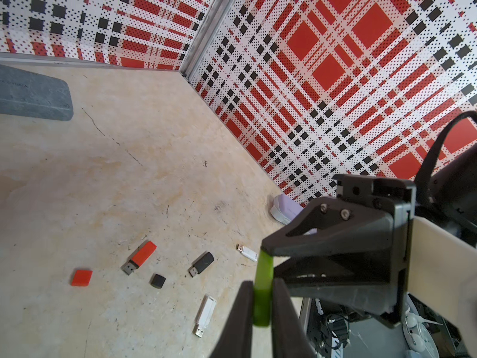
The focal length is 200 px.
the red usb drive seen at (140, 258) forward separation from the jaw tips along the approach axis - 159 millimetres
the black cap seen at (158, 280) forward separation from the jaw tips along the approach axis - 145 millimetres
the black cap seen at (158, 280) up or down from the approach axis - down
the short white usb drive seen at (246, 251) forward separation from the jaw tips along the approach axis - 270 millimetres
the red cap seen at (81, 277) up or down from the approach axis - down
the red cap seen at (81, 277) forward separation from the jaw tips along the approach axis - 111 millimetres
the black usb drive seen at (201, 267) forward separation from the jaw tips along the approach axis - 192 millimetres
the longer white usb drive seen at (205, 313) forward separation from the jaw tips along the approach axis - 136 millimetres
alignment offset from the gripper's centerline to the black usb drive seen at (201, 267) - left by 107 millimetres, down by 212 millimetres
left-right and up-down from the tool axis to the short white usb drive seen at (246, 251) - left by 31 millimetres, down by 258 millimetres
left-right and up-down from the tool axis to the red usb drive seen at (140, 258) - left by 184 millimetres, down by 154 millimetres
